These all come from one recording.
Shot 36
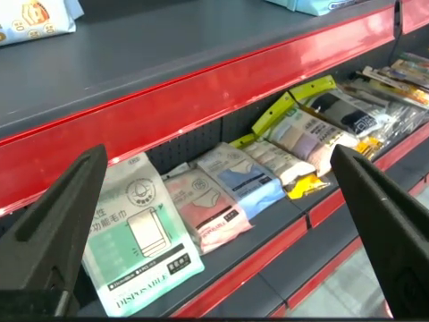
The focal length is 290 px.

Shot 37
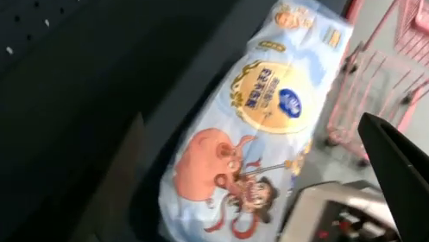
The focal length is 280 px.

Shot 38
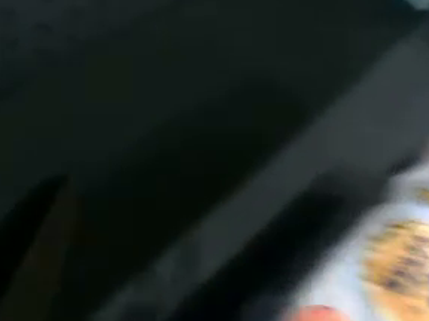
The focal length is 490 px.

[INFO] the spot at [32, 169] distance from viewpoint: 31.8 cm.
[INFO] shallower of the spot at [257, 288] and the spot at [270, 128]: The spot at [257, 288].
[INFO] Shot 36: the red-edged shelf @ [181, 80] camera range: 21.7 cm.
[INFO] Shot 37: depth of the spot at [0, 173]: 27.5 cm.
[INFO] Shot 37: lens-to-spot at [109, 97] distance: 31.9 cm.
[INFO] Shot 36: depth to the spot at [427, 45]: 128.7 cm.
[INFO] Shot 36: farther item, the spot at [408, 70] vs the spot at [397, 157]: The spot at [408, 70].
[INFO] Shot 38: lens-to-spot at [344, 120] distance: 39.9 cm.
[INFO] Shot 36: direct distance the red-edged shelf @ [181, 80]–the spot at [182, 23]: 11.0 cm.
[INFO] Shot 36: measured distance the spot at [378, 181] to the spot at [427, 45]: 152.4 cm.
